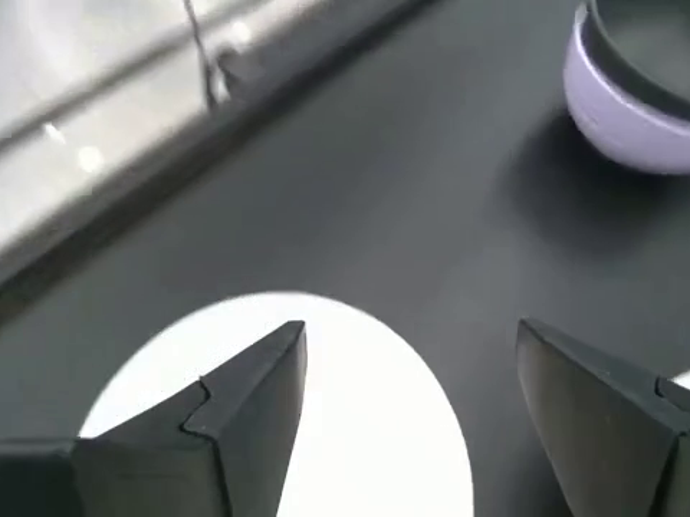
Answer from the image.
[request] distance pixel (134,28) and pixel (496,315)
Answer in centimetres. Tell me briefly.
[reply] Close to 180.7 cm.
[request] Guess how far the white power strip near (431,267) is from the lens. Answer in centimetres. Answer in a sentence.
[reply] I can't answer that: there isn't a white power strip in the photo.
[request] How far is pixel (272,494) to pixel (236,181)? Answer in centimetres. Tell me briefly.
[reply] Around 28.9 cm.
[request] What is the depth value of the bowl near (670,132)? Answer in centimetres. Tell me briefly.
[reply] 28.2 cm.
